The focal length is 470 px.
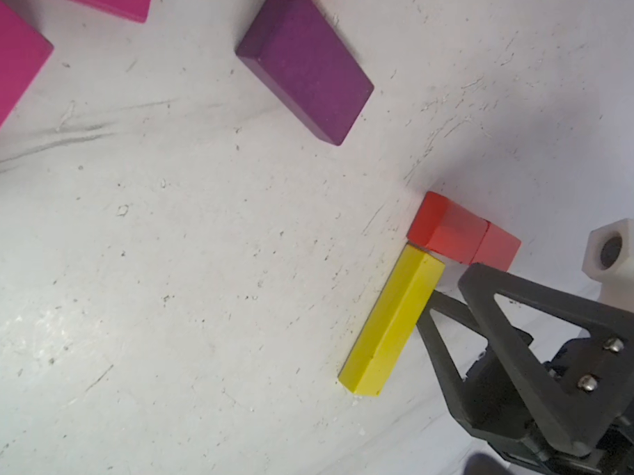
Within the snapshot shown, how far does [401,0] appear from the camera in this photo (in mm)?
213

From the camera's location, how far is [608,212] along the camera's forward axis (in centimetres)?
53.1

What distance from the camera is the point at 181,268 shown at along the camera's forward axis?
0.184 m

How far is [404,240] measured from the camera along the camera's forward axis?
292mm

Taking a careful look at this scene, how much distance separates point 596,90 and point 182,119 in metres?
0.351

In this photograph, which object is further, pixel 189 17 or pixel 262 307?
pixel 262 307

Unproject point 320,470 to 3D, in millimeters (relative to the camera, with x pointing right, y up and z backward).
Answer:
(-1, -148, -331)

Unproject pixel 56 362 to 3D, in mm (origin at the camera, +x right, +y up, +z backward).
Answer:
(-96, -43, -160)

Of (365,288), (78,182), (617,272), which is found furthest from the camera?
(617,272)

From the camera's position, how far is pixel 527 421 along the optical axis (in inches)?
11.47

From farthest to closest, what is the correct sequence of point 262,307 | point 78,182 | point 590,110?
point 590,110
point 262,307
point 78,182

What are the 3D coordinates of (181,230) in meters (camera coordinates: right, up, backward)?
(-0.054, 0.003, -0.177)

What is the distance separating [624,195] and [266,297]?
1.513 ft

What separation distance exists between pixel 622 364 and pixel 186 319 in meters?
0.200

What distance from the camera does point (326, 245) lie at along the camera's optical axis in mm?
242

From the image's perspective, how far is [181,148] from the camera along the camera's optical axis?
164 mm

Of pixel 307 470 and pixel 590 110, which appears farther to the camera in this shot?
pixel 590 110

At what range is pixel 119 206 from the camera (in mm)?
155

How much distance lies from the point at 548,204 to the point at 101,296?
36.8 centimetres

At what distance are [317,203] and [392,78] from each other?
66 millimetres

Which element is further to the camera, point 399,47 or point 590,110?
point 590,110

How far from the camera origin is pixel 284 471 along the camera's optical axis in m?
0.299

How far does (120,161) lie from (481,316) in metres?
0.192
